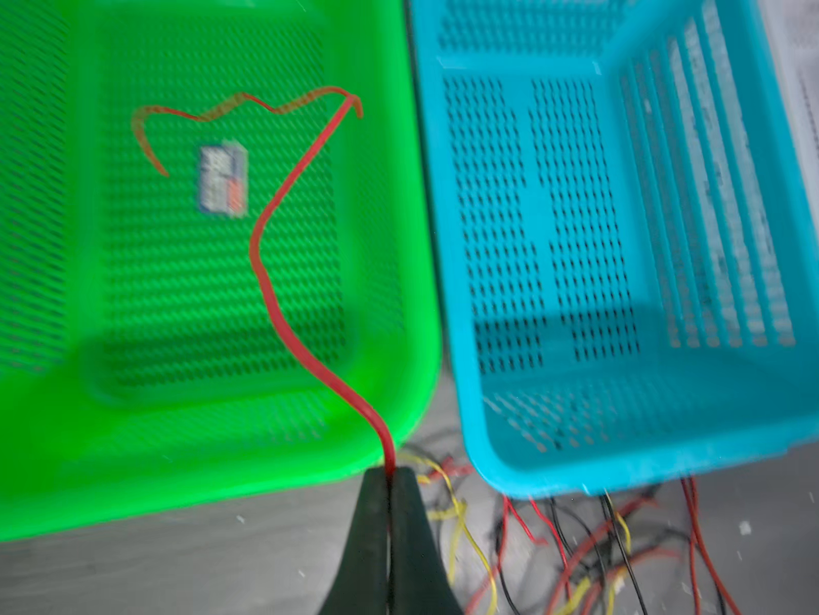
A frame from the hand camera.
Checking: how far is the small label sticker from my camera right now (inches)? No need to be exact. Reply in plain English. Seen from the camera, the small label sticker lies at a depth of 10 inches.
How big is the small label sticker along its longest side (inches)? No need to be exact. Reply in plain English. The span of the small label sticker along its longest direction is 2 inches.
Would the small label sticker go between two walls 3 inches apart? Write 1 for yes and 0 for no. 1
